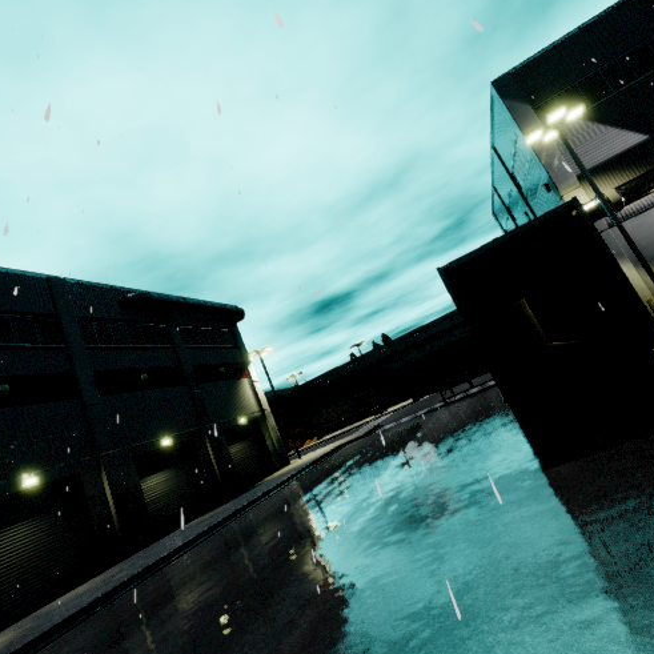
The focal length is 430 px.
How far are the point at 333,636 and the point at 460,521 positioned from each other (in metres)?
2.75

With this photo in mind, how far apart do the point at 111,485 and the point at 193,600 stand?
13982mm

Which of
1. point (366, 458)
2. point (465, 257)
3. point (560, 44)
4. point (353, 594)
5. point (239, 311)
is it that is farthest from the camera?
point (239, 311)

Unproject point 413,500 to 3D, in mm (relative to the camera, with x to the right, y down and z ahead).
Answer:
(1864, 3727, 9311)

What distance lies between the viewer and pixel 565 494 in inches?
239

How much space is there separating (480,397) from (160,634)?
20255 millimetres

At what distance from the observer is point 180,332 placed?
1232 inches

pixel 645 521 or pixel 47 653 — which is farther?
pixel 47 653

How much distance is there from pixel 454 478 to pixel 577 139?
20208 mm

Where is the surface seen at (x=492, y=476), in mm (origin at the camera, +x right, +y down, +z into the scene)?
(3254, 2938, 8494)

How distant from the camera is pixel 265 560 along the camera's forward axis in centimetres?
986

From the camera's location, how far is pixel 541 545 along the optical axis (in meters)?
4.99

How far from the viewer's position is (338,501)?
12.8 metres

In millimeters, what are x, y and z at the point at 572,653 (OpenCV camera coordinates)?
(1817, 2418, 3241)

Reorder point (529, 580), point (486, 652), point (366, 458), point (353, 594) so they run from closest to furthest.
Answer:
1. point (486, 652)
2. point (529, 580)
3. point (353, 594)
4. point (366, 458)

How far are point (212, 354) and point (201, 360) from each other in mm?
1567

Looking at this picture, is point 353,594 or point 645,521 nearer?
point 645,521

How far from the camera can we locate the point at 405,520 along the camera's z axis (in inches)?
322

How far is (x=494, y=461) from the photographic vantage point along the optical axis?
373 inches

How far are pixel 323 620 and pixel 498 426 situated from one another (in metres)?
9.34

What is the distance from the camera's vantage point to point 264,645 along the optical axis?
5.65 metres

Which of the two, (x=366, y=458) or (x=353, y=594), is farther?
(x=366, y=458)

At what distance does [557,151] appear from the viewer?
21.5 m
